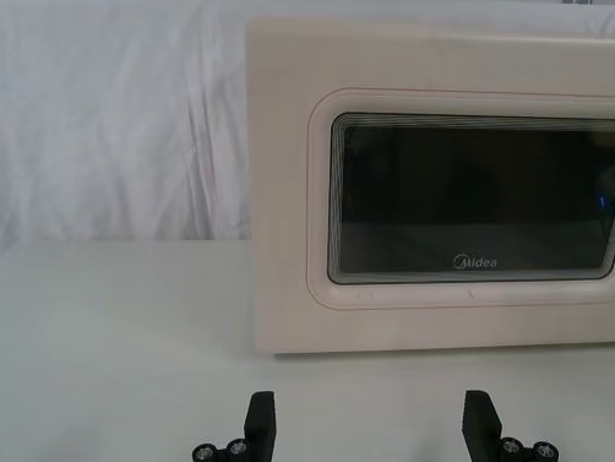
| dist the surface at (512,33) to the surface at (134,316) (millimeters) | 387 |
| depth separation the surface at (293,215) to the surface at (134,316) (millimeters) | 129 |
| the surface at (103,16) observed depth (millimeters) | 606 |
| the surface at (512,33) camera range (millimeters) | 299 |
